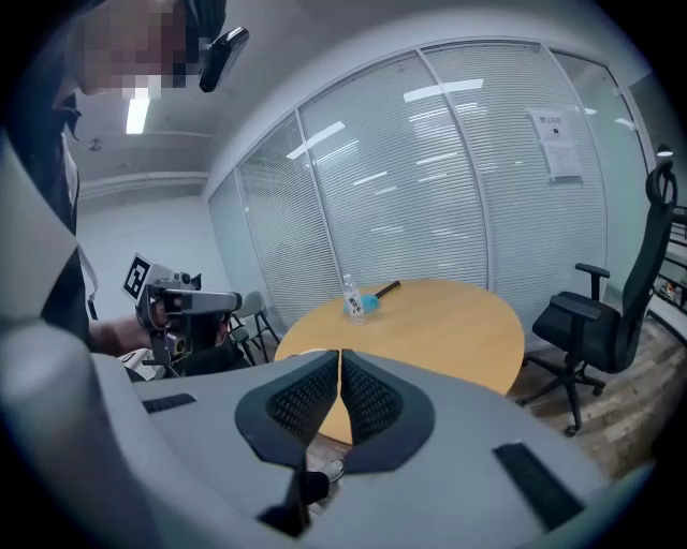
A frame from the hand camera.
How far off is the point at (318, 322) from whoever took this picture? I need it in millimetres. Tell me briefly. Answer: About 840 mm from the camera.
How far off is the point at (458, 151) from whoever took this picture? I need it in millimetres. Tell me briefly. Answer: About 722 mm from the camera.
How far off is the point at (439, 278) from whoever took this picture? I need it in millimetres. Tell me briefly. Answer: About 1020 mm from the camera.
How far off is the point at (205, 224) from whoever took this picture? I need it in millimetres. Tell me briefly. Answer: About 2264 mm from the camera.
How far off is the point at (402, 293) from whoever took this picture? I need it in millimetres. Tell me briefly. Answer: About 913 mm from the camera.
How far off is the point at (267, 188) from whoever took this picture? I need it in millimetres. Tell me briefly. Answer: About 1508 mm from the camera.
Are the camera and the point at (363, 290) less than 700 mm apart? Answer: No
